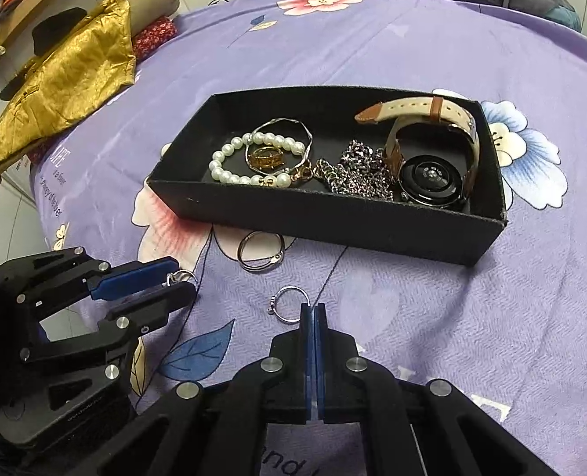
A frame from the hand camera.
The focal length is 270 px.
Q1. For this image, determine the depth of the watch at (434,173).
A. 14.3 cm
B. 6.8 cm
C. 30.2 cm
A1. A. 14.3 cm

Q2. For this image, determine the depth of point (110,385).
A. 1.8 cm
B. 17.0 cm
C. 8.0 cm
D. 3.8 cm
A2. C. 8.0 cm

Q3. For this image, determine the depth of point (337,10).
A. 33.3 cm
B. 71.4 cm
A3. A. 33.3 cm

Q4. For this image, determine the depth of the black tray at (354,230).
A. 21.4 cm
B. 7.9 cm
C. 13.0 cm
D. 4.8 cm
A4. C. 13.0 cm

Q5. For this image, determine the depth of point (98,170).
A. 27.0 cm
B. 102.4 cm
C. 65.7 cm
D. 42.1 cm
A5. A. 27.0 cm

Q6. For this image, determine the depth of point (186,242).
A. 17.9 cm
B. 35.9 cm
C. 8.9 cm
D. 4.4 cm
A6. A. 17.9 cm

